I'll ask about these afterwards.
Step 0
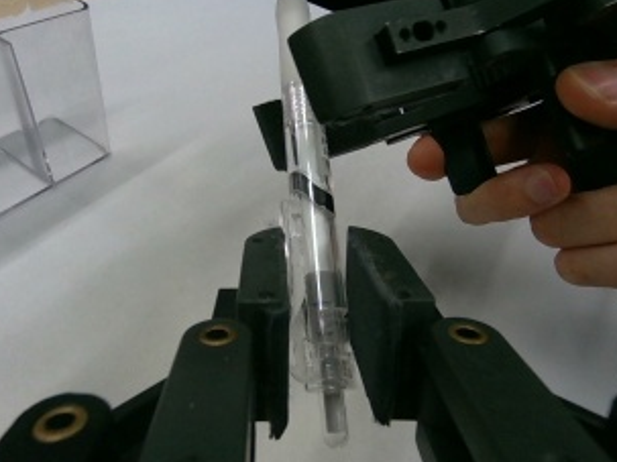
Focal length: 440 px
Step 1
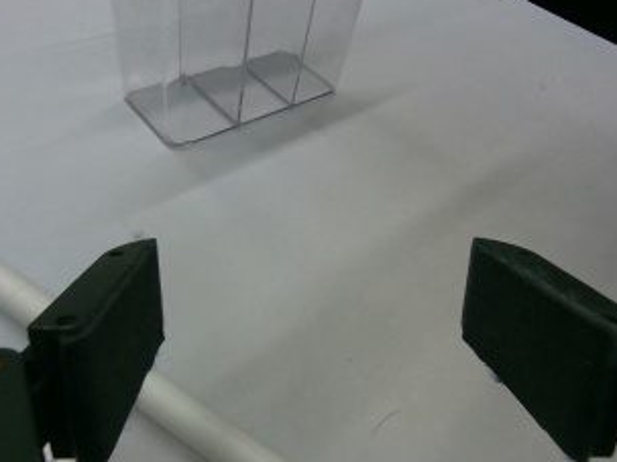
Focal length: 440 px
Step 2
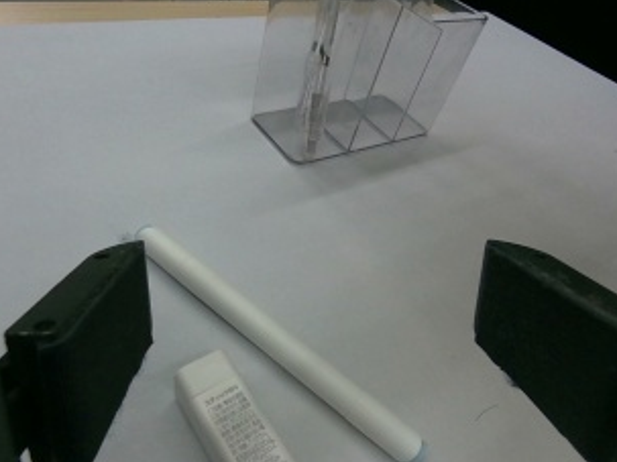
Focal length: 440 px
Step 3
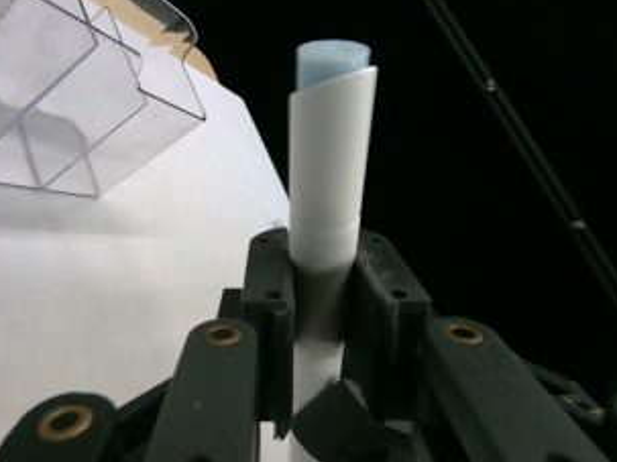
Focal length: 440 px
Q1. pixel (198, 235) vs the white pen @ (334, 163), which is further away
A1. Pixel (198, 235).

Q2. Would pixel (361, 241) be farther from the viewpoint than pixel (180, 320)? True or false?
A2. False.

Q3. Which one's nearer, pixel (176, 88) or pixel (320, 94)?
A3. Pixel (320, 94).

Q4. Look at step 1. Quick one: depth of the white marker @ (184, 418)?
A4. 140 millimetres.

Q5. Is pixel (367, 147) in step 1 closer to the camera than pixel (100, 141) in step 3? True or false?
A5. False.

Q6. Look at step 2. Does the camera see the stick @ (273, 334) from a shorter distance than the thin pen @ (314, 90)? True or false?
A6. True.

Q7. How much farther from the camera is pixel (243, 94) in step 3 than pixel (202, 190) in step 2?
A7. 1053 millimetres.

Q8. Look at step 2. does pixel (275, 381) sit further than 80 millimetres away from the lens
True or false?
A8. True.

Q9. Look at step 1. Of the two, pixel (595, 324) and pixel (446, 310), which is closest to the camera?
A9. Pixel (595, 324).

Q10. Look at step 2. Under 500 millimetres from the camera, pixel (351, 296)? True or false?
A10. True.

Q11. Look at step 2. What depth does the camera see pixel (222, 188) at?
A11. 242 millimetres.

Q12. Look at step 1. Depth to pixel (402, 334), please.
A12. 187 millimetres.

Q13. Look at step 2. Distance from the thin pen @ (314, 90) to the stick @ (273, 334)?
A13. 135 millimetres.

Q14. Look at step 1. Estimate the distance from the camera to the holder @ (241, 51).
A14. 216 millimetres.

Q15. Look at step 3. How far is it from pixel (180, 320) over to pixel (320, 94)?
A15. 228 millimetres.

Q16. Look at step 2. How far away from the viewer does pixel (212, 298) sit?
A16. 182 millimetres.

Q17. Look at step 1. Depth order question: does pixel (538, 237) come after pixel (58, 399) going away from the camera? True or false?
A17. True.

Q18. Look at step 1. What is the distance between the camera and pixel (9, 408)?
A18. 52 millimetres.

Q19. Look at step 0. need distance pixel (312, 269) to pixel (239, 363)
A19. 33 millimetres.

